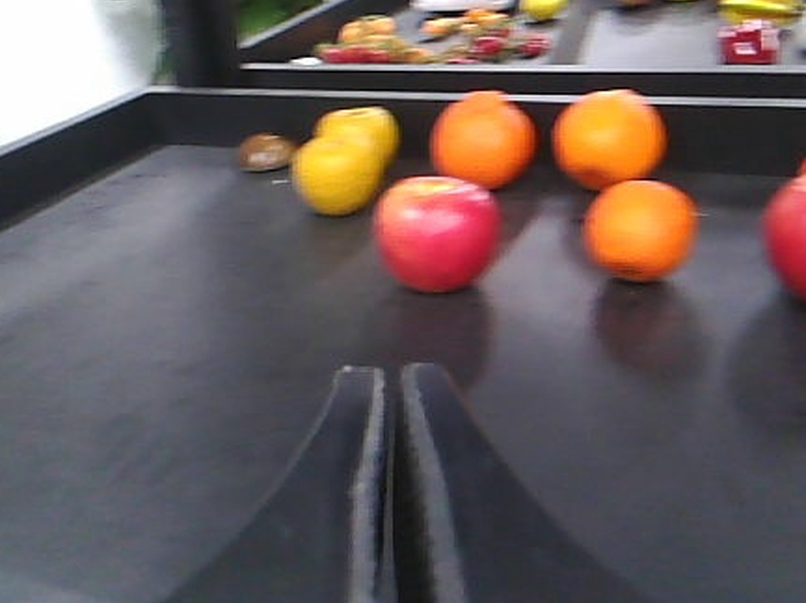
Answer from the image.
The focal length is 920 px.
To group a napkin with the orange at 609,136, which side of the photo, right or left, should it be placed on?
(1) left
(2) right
2
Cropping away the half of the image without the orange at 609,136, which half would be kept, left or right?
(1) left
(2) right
2
